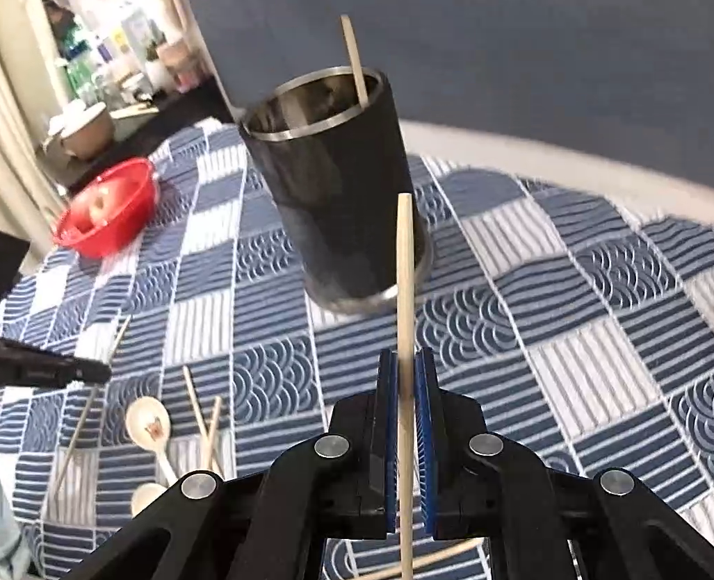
### Which has the larger distance to the camera, the point at column 34, row 330 or the point at column 678, row 500? Reply in plain English.
the point at column 34, row 330

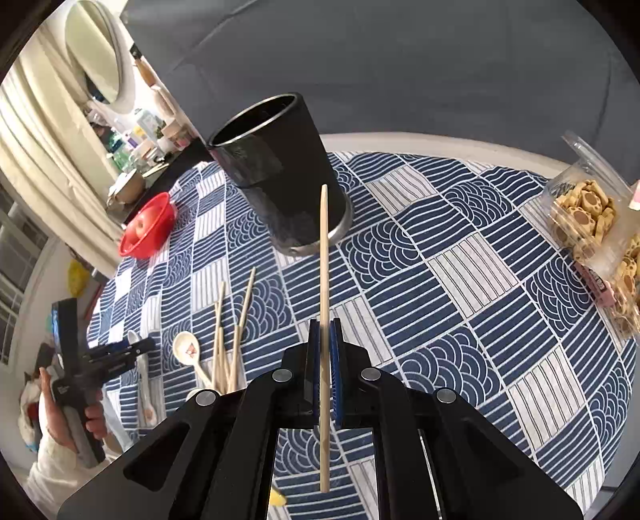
### Which has the larger distance to the camera, the point at column 226, row 229 or the point at column 283, row 259? Reply in plain English.
the point at column 226, row 229

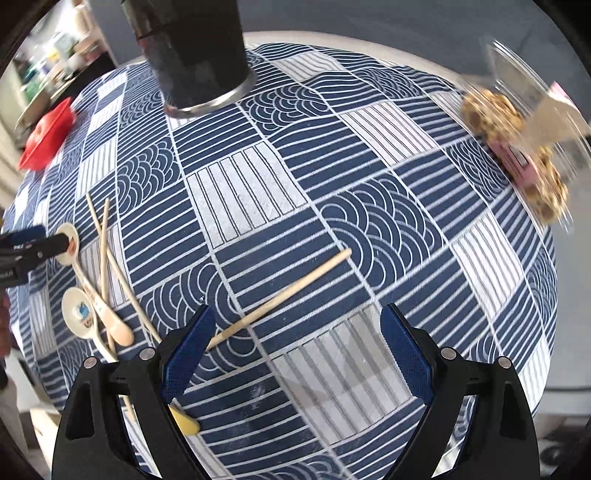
### Which has the larger distance to the camera, the point at column 318, row 395 or the point at column 300, row 108? Reply in plain English.
the point at column 300, row 108

